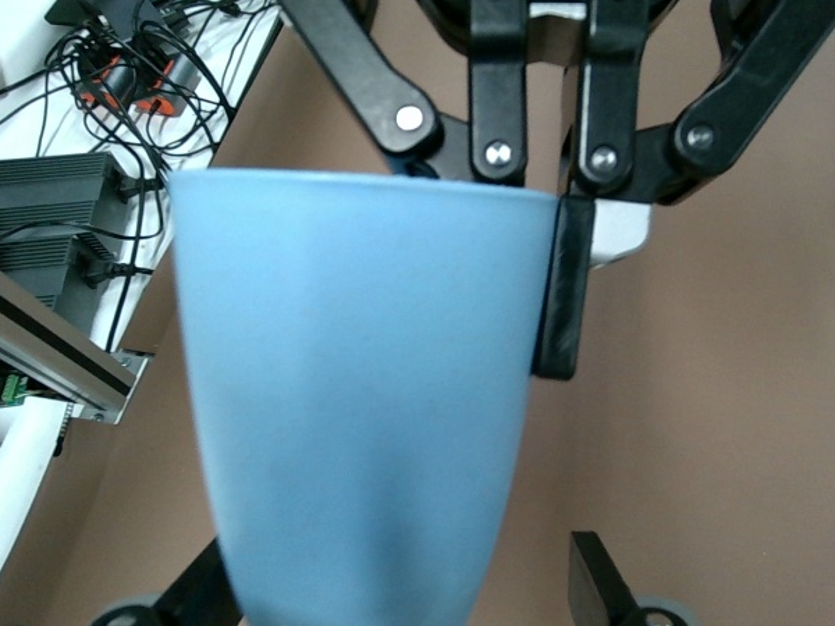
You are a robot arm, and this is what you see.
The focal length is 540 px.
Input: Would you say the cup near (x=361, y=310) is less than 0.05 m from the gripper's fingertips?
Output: No
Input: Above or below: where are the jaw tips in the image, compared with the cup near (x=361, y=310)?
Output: Below
